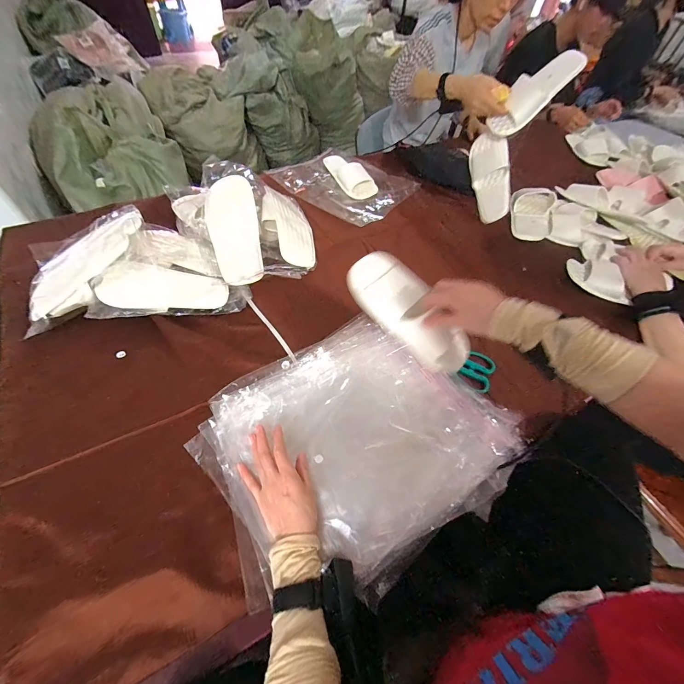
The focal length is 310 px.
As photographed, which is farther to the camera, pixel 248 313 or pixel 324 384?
pixel 248 313

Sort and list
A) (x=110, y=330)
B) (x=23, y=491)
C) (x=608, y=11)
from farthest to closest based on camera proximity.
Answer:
1. (x=608, y=11)
2. (x=110, y=330)
3. (x=23, y=491)

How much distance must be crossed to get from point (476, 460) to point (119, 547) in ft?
1.681

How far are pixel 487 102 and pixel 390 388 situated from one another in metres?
0.763

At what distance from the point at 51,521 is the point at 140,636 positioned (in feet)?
0.630

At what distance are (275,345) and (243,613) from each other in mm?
407

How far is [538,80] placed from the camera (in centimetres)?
75.5

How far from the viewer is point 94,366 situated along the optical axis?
571mm

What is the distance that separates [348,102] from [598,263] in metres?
1.935

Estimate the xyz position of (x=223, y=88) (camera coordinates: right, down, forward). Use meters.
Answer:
(-0.679, -1.445, 1.793)

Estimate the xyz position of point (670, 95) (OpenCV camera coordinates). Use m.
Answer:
(1.814, -1.364, 1.736)

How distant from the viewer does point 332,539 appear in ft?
1.436

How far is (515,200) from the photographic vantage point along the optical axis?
37.10 inches

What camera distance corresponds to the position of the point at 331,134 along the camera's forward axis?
7.006 feet

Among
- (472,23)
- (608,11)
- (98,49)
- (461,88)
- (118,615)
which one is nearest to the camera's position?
(118,615)

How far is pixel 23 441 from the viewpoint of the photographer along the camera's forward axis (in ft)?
1.585

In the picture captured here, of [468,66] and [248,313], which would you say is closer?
[248,313]

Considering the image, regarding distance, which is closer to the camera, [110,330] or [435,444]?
[435,444]

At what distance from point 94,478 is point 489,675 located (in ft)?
1.715

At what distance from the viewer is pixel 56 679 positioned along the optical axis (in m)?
0.355

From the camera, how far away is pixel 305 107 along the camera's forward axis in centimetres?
193.4

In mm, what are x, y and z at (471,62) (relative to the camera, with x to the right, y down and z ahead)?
(460, -997, 1120)

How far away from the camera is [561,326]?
359mm
